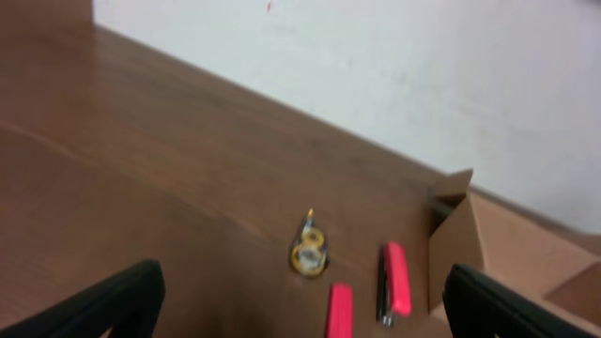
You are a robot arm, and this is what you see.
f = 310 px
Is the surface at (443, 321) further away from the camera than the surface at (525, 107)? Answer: nope
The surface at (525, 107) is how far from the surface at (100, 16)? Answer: Looks like 0.881 metres.
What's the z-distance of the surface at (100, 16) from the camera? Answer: Around 0.649 metres.
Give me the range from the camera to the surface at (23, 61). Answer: About 0.463 metres from the camera.
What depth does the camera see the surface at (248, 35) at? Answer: Maybe 0.604 metres.
